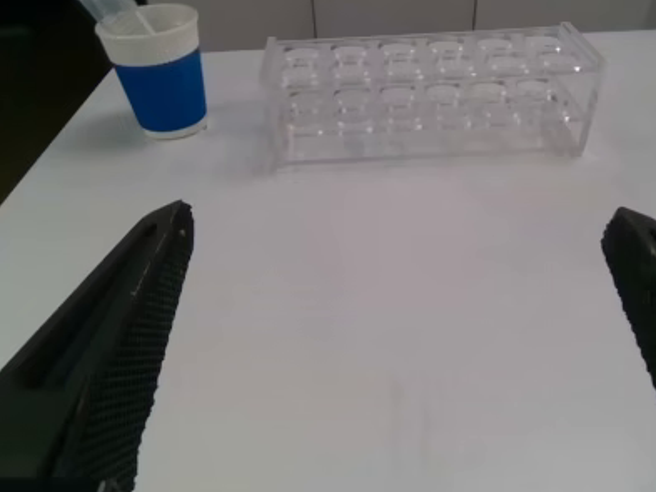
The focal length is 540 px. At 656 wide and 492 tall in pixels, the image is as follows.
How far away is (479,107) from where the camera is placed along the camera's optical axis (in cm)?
39.2

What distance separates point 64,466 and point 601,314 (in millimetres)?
282

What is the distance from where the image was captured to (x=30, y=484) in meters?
0.062

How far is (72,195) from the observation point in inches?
16.18

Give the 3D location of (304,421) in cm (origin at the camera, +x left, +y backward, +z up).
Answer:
(1.1, -25.2, -8.1)

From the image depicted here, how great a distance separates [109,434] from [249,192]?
32.4 centimetres

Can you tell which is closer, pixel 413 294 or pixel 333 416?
pixel 333 416

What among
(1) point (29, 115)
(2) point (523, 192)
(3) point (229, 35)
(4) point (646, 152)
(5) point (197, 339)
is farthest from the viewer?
(1) point (29, 115)

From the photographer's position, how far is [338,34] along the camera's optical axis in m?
1.374

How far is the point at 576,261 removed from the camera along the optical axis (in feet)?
1.043

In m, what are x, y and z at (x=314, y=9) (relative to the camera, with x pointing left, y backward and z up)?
(0.032, -1.343, 0.593)

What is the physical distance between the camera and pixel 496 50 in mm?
392

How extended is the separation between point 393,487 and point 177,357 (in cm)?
13.0

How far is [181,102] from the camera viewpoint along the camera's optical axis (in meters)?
0.443

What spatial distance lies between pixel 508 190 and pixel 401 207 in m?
0.077

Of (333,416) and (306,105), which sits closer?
(333,416)

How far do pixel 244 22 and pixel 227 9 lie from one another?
5.3 centimetres

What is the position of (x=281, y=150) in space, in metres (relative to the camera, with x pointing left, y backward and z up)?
(0.035, -0.414, 0.073)

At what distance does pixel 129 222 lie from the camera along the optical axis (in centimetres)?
38.0

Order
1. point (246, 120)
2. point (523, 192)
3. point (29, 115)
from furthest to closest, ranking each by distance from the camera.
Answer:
point (29, 115) → point (246, 120) → point (523, 192)

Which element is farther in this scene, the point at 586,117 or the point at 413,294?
the point at 586,117

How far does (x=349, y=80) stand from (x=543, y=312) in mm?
203

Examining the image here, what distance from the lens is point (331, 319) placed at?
298mm
